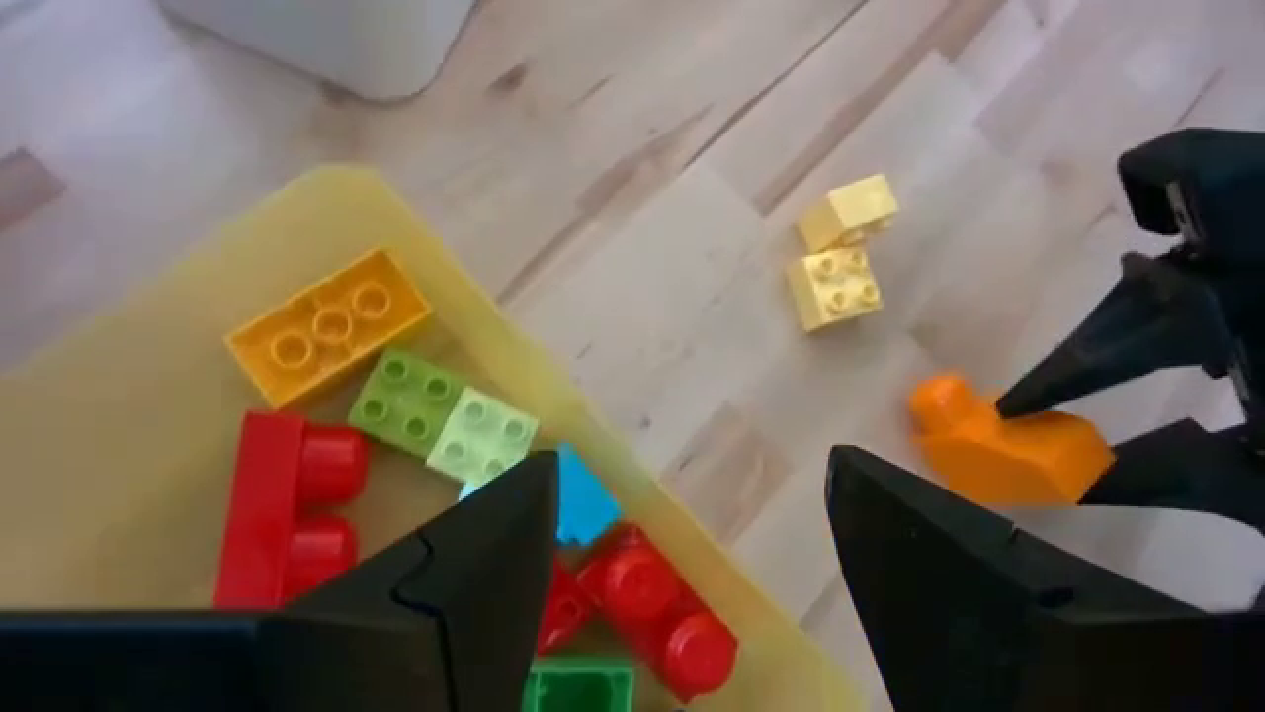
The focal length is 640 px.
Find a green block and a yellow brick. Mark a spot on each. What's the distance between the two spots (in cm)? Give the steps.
Green block: pixel (410, 392), depth ≈ 23.8 cm
Yellow brick: pixel (850, 216), depth ≈ 28.0 cm
Gap across the image ≈ 19.3 cm
Depth gap = 28.0 - 23.8 = 4.2 cm
Distance = sqrt(gap across the image^2 + depth gap^2) = sqrt(19.3^2 + 4.2^2) = 19.8 cm
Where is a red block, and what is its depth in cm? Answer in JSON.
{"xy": [287, 550], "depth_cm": 20.8}
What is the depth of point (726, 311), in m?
0.29
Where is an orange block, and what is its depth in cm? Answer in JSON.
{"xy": [1034, 457], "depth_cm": 24.8}
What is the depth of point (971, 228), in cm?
33.4
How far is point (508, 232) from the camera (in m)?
0.28
